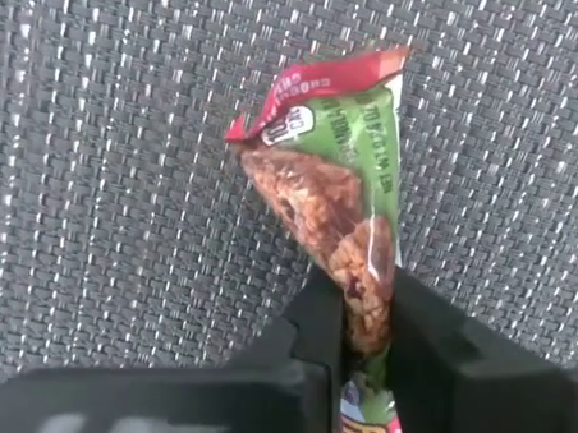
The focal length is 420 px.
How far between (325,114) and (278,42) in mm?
25

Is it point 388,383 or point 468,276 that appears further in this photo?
point 468,276

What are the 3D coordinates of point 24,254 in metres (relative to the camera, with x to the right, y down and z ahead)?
(-0.069, 0.010, 0.112)

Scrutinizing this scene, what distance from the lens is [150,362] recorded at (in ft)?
0.398

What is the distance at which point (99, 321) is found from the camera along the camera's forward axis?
0.386 ft

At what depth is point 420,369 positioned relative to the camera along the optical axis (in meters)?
0.072

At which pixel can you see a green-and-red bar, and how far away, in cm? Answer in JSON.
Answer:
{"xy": [340, 196], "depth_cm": 8.7}

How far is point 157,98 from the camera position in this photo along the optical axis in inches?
4.02

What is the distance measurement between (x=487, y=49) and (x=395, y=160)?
1.57 inches

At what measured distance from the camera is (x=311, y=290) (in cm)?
8.9

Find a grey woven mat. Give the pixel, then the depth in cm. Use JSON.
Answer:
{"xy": [60, 182], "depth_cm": 10.7}

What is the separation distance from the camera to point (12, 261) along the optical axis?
11.3 cm

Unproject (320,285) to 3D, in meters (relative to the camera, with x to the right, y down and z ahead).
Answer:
(0.007, 0.015, 0.091)

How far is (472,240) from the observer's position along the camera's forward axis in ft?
0.366

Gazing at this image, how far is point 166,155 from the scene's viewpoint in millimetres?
106

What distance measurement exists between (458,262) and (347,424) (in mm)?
52

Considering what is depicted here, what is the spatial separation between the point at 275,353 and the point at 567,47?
101mm

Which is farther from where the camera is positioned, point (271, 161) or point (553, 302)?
point (553, 302)
